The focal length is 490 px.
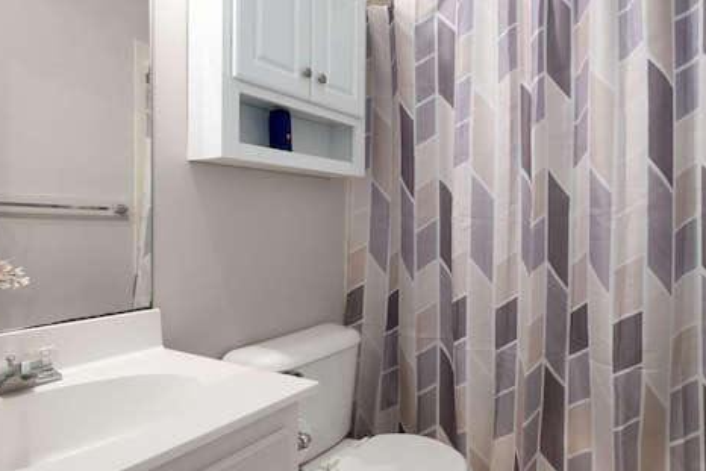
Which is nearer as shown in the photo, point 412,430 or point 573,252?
point 573,252

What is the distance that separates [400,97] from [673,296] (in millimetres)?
1092

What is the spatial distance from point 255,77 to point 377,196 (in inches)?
28.2

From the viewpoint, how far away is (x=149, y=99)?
3.95 ft

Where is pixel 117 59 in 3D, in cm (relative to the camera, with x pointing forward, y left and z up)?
(115, 55, 42)

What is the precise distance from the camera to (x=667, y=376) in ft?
4.41

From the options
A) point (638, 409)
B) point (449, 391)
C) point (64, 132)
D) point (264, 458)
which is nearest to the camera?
point (264, 458)

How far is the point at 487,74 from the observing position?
62.7 inches

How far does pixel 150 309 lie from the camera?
1.22 metres

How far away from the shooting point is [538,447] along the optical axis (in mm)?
1542

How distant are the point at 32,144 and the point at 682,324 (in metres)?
1.70

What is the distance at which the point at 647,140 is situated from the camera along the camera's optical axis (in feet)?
4.32

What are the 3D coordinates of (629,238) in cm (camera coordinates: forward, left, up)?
(136, -79, -1)

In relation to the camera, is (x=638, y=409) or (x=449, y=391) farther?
(x=449, y=391)

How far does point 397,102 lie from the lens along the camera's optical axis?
1.80 m

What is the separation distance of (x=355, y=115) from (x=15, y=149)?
954 mm

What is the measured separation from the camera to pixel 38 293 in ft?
3.43

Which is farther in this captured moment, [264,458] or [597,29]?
[597,29]

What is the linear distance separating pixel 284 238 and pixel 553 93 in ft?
3.23

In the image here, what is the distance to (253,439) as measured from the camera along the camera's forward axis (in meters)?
0.87

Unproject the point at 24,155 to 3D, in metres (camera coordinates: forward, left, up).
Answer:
(1.02, 0.67, 0.17)

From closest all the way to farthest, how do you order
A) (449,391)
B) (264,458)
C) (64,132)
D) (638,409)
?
1. (264,458)
2. (64,132)
3. (638,409)
4. (449,391)

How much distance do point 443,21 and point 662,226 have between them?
3.23 feet
